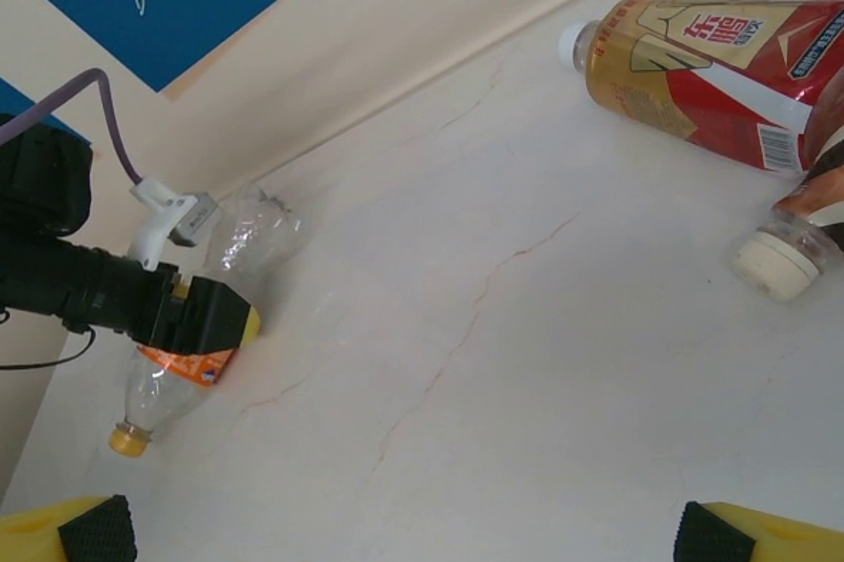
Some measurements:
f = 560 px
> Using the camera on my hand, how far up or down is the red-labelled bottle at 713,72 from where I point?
6 cm up.
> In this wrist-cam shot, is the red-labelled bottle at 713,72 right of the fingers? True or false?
True.
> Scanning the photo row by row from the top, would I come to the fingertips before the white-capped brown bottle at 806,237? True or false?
False.
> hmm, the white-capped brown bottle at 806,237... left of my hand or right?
Right.
